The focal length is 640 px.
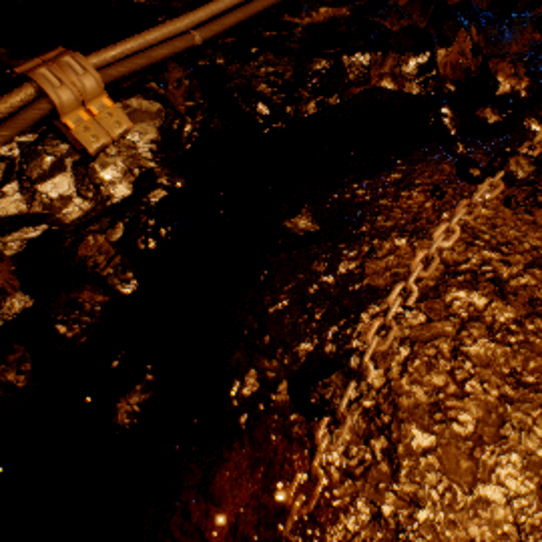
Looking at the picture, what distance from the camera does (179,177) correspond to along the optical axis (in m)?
2.46

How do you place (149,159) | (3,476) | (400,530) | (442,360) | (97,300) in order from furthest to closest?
(149,159), (97,300), (442,360), (3,476), (400,530)

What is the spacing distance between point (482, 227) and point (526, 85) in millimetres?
1027

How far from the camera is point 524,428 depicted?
180 cm

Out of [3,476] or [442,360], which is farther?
[442,360]

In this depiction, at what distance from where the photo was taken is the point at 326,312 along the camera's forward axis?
206 cm

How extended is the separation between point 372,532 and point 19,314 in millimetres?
1188

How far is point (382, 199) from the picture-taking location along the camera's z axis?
7.83 ft

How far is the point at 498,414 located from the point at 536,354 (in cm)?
25

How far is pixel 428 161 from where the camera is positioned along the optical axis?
2.55 m

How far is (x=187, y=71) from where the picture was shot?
107 inches

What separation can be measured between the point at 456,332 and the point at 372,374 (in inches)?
12.4

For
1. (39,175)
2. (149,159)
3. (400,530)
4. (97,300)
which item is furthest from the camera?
(149,159)

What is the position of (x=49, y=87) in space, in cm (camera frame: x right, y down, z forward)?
(-75, -64, 226)

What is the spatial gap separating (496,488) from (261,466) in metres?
0.60

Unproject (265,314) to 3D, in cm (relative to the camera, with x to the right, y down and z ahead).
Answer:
(0, 12, 206)

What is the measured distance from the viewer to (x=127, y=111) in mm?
2473

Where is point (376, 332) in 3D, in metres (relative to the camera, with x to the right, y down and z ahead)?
(0.33, 0.18, 2.01)

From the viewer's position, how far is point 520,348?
6.42 ft

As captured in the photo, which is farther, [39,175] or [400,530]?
[39,175]

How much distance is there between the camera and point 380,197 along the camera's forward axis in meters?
2.39

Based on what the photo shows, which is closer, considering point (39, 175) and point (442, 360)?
point (442, 360)

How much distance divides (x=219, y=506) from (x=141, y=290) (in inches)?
28.9
